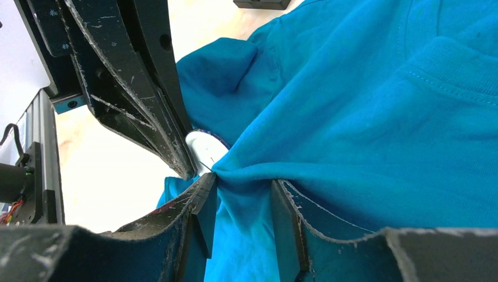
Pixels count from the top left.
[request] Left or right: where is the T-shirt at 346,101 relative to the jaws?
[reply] right
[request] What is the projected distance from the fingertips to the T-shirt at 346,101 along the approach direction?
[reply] around 3.5 centimetres
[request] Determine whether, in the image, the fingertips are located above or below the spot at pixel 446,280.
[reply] above
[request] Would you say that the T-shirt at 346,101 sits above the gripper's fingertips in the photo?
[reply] yes
